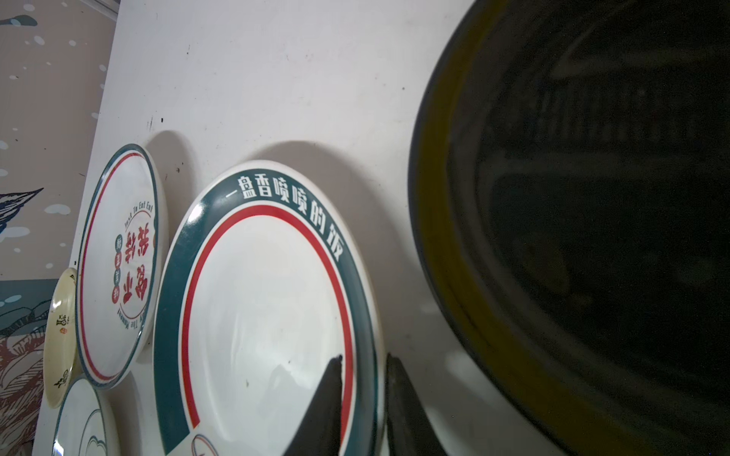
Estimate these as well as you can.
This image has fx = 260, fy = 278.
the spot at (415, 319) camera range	10.1 cm
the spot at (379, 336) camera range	8.7 cm
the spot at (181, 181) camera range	22.3 cm
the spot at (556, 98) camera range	8.0 cm
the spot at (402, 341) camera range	10.3 cm
